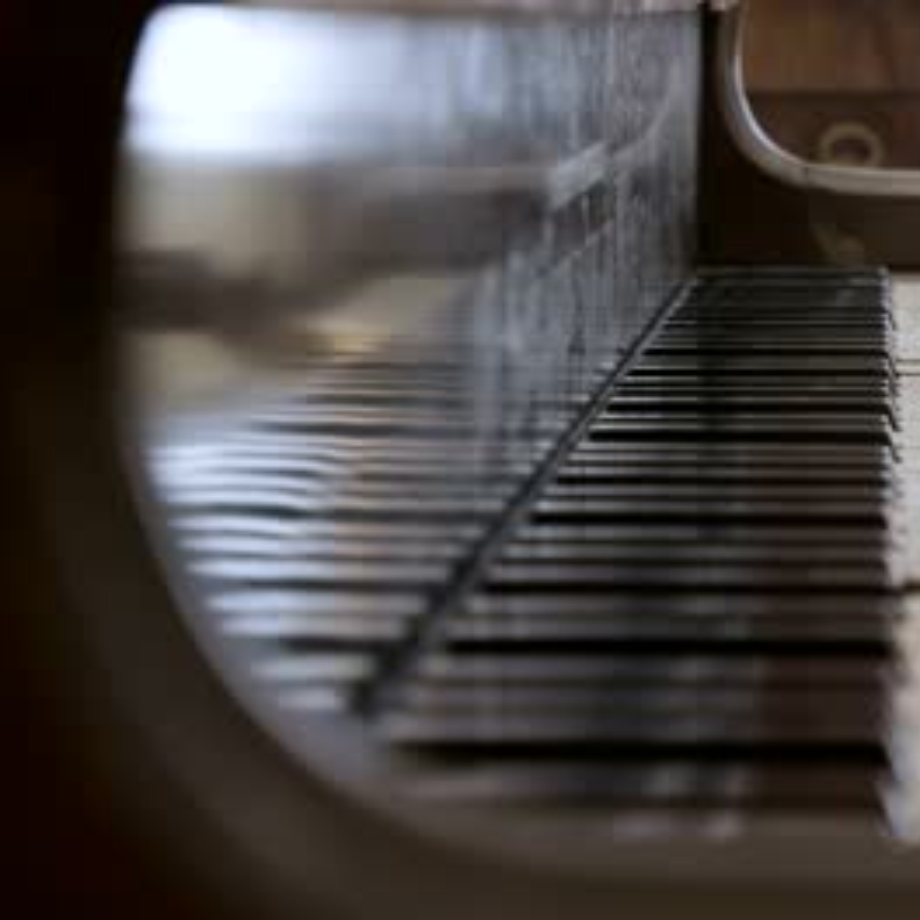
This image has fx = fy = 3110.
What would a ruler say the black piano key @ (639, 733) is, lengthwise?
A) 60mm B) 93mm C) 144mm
B) 93mm
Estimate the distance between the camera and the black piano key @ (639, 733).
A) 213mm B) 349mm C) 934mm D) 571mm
D) 571mm
